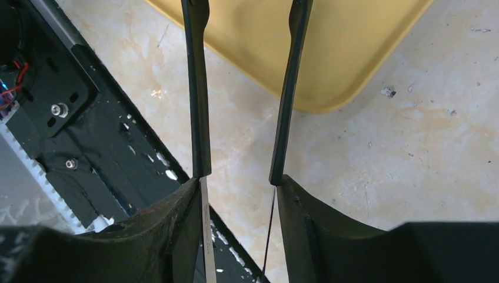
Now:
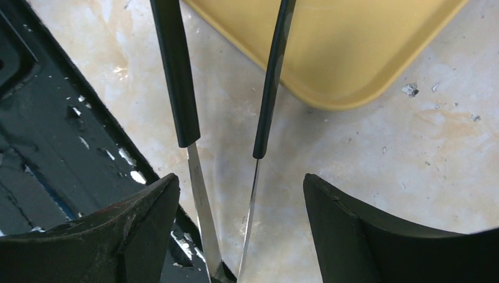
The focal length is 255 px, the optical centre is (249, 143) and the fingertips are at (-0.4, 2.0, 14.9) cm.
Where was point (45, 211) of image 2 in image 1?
[106, 203]
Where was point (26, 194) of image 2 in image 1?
[93, 190]
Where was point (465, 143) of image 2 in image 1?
[445, 135]
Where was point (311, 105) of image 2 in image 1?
[304, 112]
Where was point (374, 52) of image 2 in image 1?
[352, 61]
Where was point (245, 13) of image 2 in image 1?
[244, 43]
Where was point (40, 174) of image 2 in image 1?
[102, 175]
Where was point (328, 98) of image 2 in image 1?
[317, 104]
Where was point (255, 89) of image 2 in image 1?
[257, 100]
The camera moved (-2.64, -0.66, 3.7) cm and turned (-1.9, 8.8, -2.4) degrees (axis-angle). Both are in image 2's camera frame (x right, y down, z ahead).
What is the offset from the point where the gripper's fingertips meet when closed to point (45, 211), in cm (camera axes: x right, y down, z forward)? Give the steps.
In image 1: (106, 203)
Lens distortion: small, but there's too little parallax to triangulate reliably
Depth by eye ≈ 17.8 cm
Right of the camera ≈ -14.5 cm
Down from the camera ≈ 4.9 cm
From the fingertips = (right, down, depth) - fingertips = (-14.5, 4.9, 17.8) - (-0.4, 2.0, 14.9) = (-14.1, 2.9, 2.9) cm
Between the fingers? no
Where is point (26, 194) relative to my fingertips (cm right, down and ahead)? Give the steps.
In image 1: (93, 190)
Lens distortion: small
Corrected for the turn = (93, 190) rotated by (1.9, -8.8, 2.4) degrees = (32, 178)
Parallax in y = 178 - 194 = -16 px
Pixels from centre = 178 - 143 = 35 px
Depth = (focal length · move down - pixels from centre · move ahead) / parallax = (255 · (-0.66) - 35 · 3.7) / (-16) = (-168.3 - 129.5) / (-16) = -297.8 / (-16) = 18.6 cm
Right of the camera ≈ -16.5 cm
Down from the camera ≈ 3.8 cm
From the fingertips = (right, down, depth) - fingertips = (-16.5, 3.8, 18.6) - (-0.4, 2.0, 14.9) = (-16.1, 1.8, 3.7) cm
Between the fingers? no
